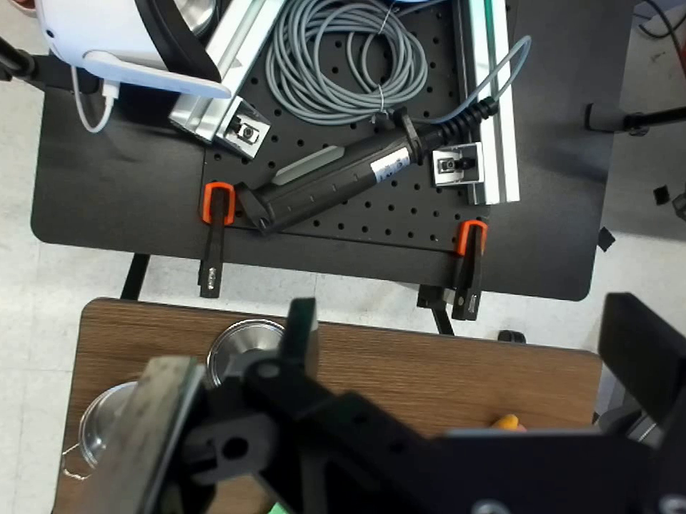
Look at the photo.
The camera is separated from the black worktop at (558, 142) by 61.3 cm.
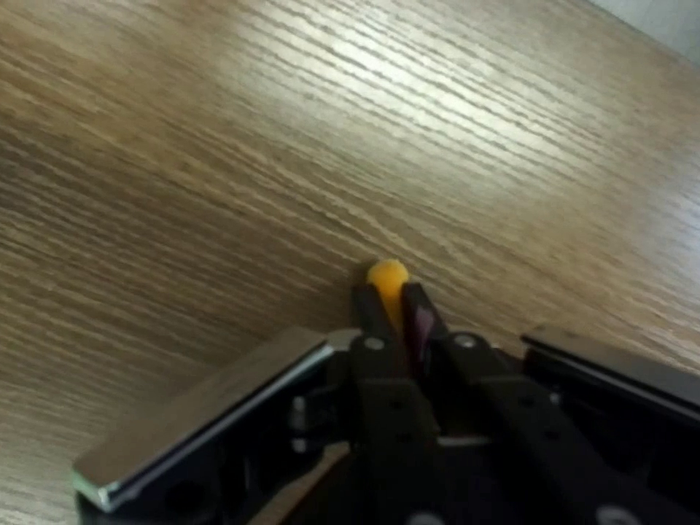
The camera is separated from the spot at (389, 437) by 9.2 cm.
